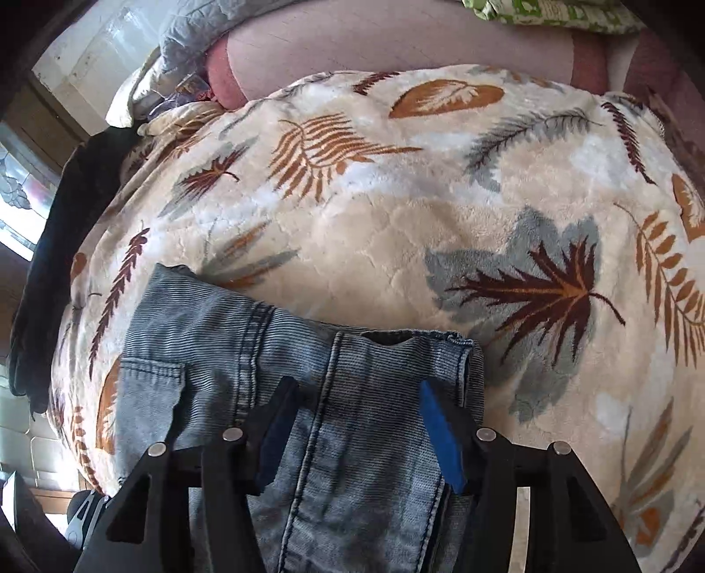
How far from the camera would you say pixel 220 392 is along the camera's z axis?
0.126 metres

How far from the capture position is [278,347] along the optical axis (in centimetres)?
13.1

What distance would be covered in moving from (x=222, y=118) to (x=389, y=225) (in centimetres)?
46.0

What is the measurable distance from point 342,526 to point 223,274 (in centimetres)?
20.4

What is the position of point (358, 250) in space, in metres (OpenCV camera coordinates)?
(0.001, -0.039, 0.172)

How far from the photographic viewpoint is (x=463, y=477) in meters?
0.062

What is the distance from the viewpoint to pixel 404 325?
0.512ft

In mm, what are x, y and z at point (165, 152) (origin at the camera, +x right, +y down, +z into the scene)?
(-369, -306, 358)

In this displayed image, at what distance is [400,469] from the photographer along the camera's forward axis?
0.112m

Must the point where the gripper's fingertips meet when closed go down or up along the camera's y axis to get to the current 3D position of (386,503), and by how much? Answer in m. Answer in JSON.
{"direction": "down", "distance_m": 0.057}

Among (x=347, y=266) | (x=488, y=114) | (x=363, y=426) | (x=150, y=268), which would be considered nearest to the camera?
(x=363, y=426)

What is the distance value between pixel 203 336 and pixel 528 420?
189 millimetres

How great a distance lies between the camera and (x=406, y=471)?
0.363ft

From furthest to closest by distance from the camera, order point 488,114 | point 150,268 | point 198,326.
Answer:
point 150,268 → point 488,114 → point 198,326

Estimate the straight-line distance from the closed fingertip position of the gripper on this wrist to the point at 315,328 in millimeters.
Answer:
35

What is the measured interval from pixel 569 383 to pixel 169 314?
253 mm

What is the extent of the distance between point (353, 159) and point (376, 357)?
0.160m

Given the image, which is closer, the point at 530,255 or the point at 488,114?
the point at 530,255

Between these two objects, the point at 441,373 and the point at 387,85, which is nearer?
the point at 441,373

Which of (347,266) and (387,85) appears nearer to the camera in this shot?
(347,266)

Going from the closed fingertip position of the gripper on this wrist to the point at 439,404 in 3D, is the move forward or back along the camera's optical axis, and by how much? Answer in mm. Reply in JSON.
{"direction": "back", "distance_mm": 35}

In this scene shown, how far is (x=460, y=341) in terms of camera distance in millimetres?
122

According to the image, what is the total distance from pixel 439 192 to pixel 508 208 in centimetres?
5.4

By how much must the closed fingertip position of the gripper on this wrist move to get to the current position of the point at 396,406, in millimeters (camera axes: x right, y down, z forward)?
(17, 8, -9)

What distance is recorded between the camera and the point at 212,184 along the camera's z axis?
27.0 centimetres

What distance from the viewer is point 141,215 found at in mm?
307

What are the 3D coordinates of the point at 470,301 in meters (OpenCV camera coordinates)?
(0.068, -0.005, 0.152)
